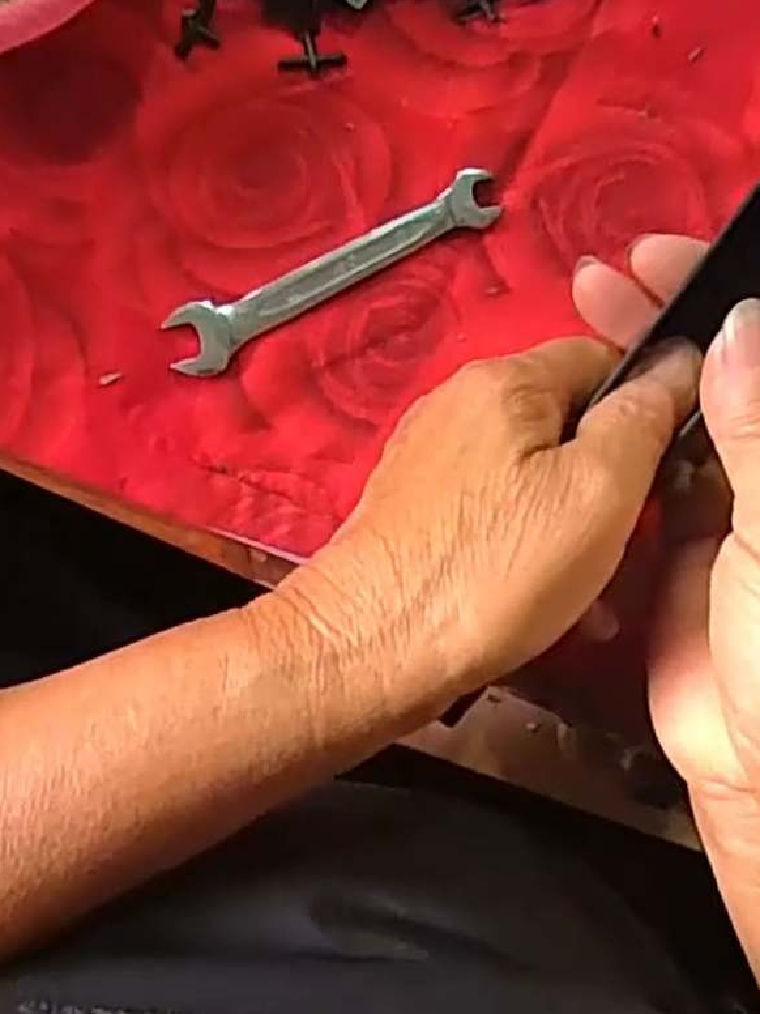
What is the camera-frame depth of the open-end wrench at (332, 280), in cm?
31.0
